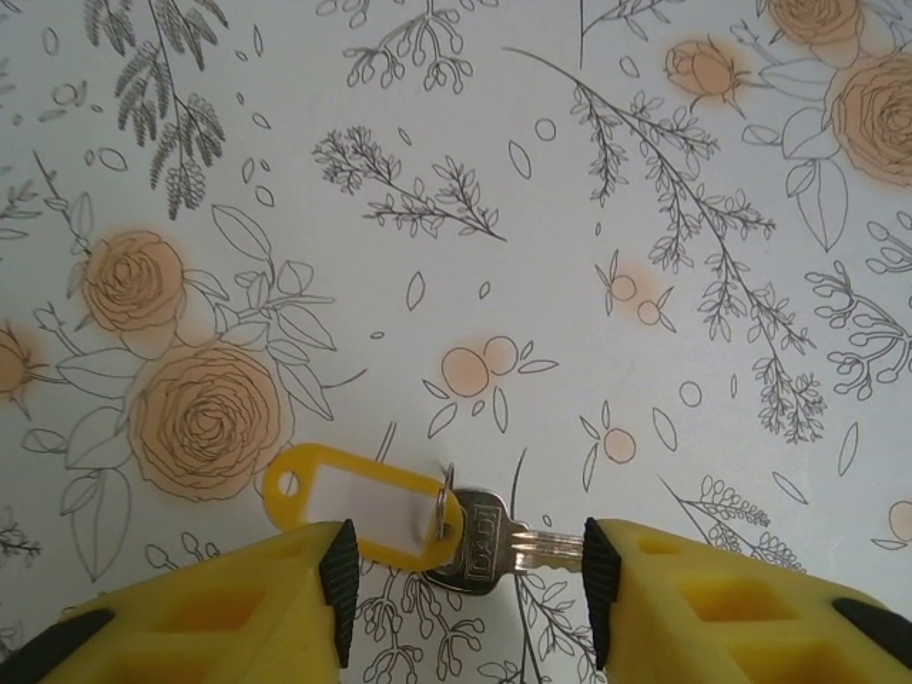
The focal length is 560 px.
1. which direction should the gripper slide sideways so it gets farther from the yellow plastic tag?
a. right
b. left
a. right
2. Which way must the key move to reach the yellow plastic tag, left or right?
a. left
b. right
a. left
